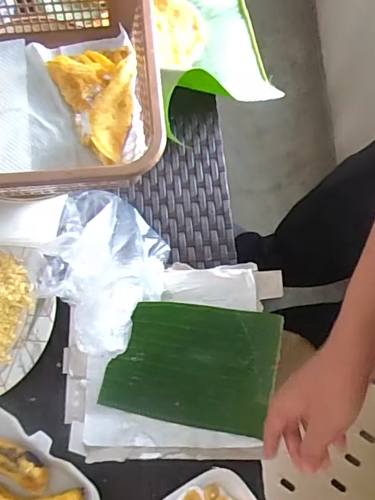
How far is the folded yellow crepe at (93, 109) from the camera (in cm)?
49.3
